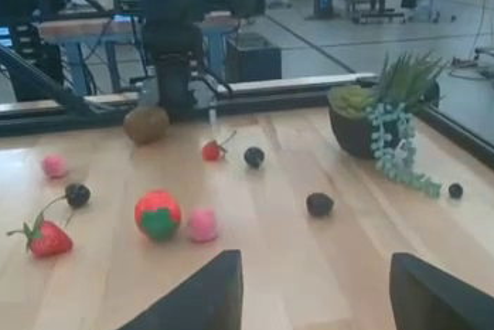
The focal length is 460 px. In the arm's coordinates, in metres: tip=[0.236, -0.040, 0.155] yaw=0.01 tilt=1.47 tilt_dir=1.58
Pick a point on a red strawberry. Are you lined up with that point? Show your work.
Red strawberry: at (48, 244)
Spot straight below the gripper: below the picture
Gap right in the picture ~ -0.207 m
Gap up in the picture ~ 0.257 m
Picture right, in the arm's axes = (cos(yaw), sin(yaw)) = (cos(0.01), sin(0.01)) = (1.000, 0.010)
Picture up, in the arm's axes = (-sin(yaw), cos(yaw)) = (-0.010, 1.000)
Move = gap right * picture right + gap up * picture up = -0.207 * (1.000, 0.010) + 0.257 * (-0.010, 1.000) = (-0.210, 0.255) m
New position = tip + move = (0.236, -0.040) + (-0.210, 0.255) = (0.026, 0.215) m
Length of the move = sqrt((-0.210)**2 + 0.255**2) = 0.330 m
Lined up (within 0.02 m)? 0.330 >= 0.02, so no
